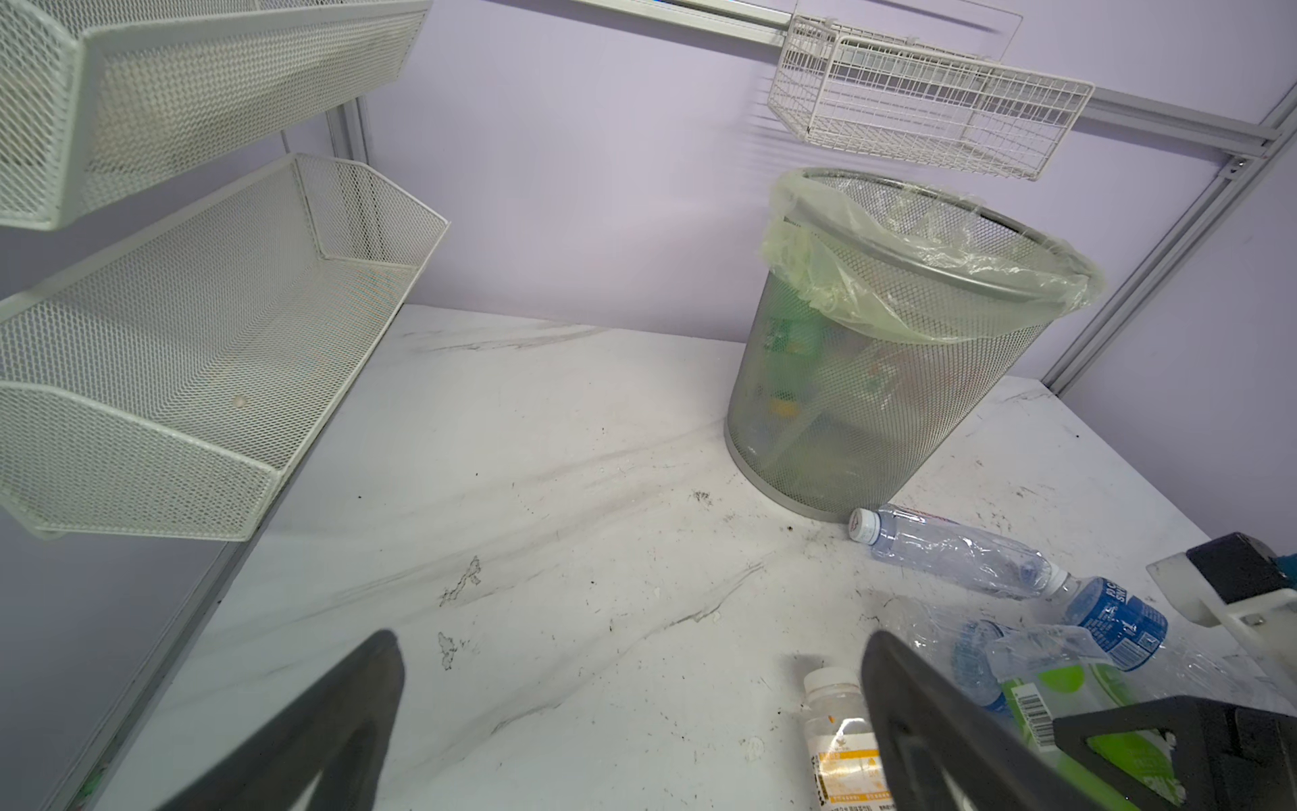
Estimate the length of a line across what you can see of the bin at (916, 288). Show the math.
Actual span ~ 32.2 cm
Edge pixels: (884, 501), (946, 192)
Apparent span = sqrt((946 - 884)**2 + (501 - 192)**2) = 315 px
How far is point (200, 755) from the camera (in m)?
0.29
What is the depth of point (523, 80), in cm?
54.8
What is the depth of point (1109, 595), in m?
0.42
